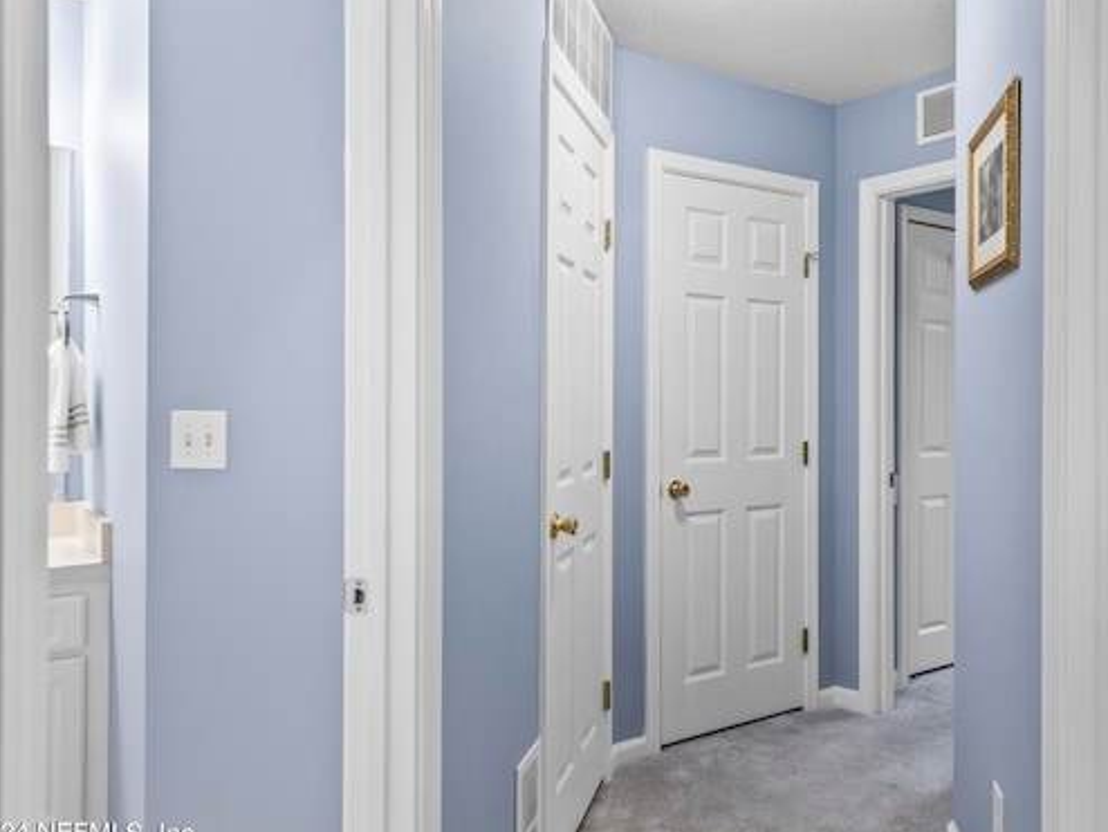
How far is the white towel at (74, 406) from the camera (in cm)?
235.2
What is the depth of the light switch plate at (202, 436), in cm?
168.0
